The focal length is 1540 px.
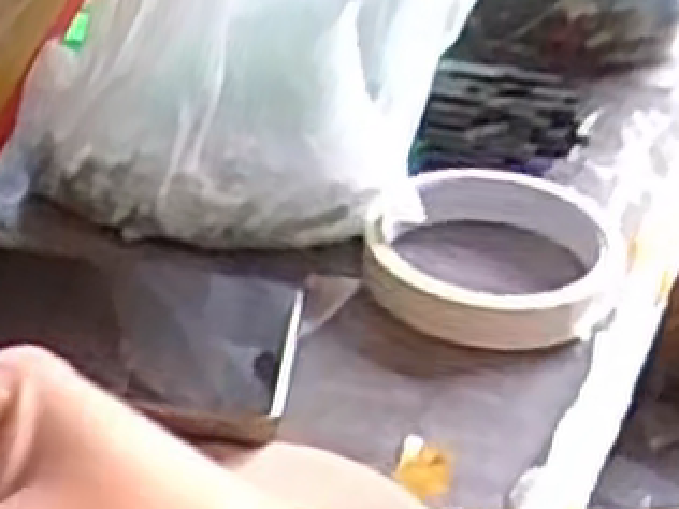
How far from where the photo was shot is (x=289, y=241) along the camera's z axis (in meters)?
0.55

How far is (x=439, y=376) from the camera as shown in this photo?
19.87 inches

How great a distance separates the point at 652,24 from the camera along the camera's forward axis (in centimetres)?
68.3

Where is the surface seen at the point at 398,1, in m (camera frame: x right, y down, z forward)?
(0.023, -0.098, 0.594)

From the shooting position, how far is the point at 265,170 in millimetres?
542

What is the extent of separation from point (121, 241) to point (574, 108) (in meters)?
0.19

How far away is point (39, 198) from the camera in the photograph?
56.7 cm

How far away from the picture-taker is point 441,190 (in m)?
0.57

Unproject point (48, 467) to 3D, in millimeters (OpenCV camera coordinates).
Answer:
(-59, 43, 309)

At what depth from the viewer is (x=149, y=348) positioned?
660 millimetres

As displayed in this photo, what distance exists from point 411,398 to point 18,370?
190mm

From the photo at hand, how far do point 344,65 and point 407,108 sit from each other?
0.119 ft

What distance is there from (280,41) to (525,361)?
0.15m

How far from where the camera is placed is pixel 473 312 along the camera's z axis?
0.51 m

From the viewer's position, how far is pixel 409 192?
1.801ft

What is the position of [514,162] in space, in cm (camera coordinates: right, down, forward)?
(6.7, -3.6, 60.1)
